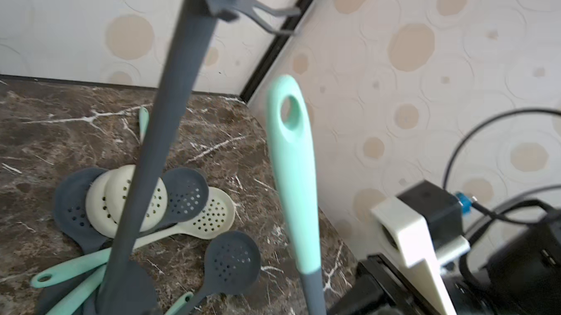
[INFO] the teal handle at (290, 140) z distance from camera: 0.116 m
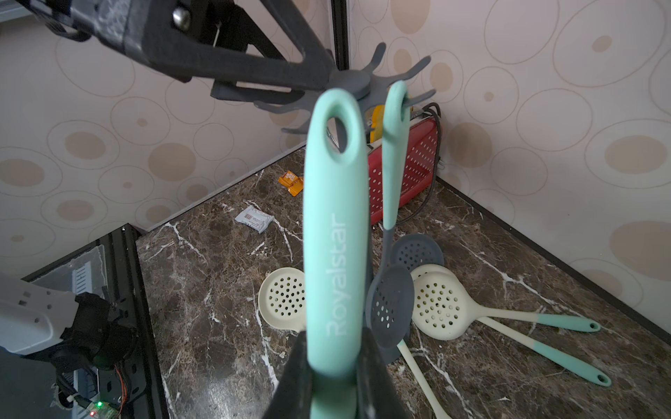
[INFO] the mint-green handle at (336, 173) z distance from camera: 0.069 m
